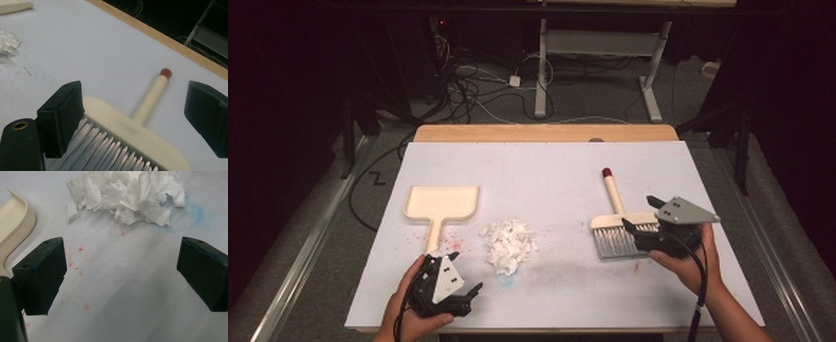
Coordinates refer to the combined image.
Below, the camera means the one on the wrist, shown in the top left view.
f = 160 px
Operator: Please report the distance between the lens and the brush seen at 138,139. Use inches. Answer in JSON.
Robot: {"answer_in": 7.3}
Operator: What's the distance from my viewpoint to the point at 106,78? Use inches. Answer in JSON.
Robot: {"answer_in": 10.8}
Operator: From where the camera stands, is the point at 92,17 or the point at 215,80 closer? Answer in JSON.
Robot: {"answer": "point at 215,80"}
